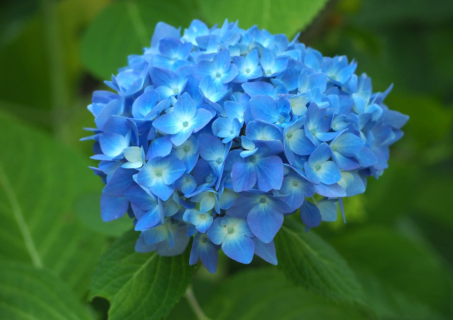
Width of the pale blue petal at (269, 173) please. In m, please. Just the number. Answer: 0.016
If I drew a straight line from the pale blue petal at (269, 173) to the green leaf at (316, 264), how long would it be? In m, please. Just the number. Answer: 0.093
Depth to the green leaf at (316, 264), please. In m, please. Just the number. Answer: 0.354
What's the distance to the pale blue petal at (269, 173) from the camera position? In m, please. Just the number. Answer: 0.284
